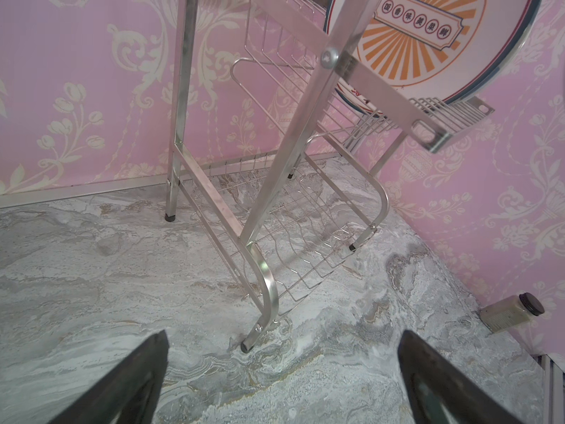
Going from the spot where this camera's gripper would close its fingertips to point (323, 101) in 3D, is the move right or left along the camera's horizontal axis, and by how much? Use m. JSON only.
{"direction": "right", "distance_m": 0.026}

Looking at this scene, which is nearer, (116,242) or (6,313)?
(6,313)

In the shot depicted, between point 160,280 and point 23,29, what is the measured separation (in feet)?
0.974

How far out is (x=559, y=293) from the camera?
0.550 meters

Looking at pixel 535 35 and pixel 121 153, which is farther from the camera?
pixel 535 35

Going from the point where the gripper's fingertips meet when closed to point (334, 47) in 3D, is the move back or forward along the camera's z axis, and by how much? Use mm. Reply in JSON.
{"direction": "forward", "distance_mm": 32}

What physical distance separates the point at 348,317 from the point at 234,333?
204 millimetres

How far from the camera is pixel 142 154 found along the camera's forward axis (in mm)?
419

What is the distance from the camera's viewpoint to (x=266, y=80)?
1.489 feet

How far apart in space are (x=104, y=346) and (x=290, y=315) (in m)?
0.242

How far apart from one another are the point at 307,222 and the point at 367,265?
0.161 metres

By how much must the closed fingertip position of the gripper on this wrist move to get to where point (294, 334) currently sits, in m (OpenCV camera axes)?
(0.019, 0.126, 0.275)

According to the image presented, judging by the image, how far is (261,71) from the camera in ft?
1.423

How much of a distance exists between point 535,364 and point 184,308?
2.537ft

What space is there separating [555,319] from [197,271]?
0.817 metres

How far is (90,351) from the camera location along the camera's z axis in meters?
0.266

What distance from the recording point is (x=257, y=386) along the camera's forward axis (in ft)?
1.011

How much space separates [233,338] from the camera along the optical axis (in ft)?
1.090

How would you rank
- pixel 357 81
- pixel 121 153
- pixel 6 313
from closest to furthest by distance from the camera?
pixel 357 81 → pixel 6 313 → pixel 121 153

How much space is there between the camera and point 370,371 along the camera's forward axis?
0.382m

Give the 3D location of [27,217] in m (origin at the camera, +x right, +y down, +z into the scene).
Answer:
(-0.341, 0.007, 0.320)

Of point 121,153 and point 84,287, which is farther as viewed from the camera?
point 121,153

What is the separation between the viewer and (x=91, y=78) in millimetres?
301

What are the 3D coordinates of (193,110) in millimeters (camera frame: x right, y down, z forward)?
(-156, -166, 414)

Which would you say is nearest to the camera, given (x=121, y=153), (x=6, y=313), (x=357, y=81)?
(x=357, y=81)

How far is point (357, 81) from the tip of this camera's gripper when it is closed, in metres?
0.133

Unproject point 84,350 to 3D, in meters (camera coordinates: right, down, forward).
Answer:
(-0.217, 0.142, 0.265)
